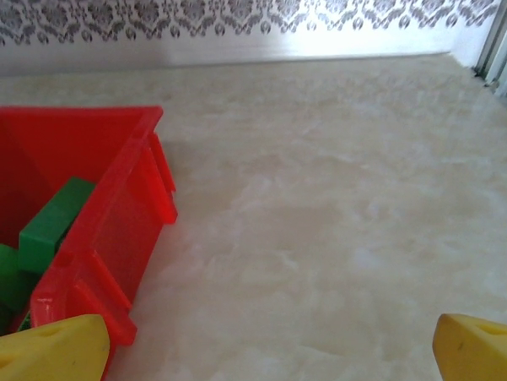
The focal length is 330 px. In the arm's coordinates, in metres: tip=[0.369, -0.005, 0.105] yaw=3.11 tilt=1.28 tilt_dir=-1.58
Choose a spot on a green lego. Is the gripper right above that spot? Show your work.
Green lego: at (51, 224)
Where the gripper would land: below the image
Gap right in the image ≈ -0.132 m
Gap up in the image ≈ 0.091 m
Image right, in the arm's axes = (cos(yaw), sin(yaw)) = (cos(3.11), sin(3.11)) = (-1.000, 0.032)
Image up, in the arm's axes = (-sin(yaw), cos(yaw)) = (-0.032, -1.000)
Move = gap right × image right + gap up × image up = -0.132 × (-1.000, 0.032) + 0.091 × (-0.032, -1.000) = (0.129, -0.095) m
Target = tip + move = (0.369, -0.005) + (0.129, -0.095) = (0.498, -0.100) m
Length of the move = √(0.129² + (-0.095)²) = 0.160 m
Lined up (within 0.02 m)? 0.160 ≥ 0.02, so no
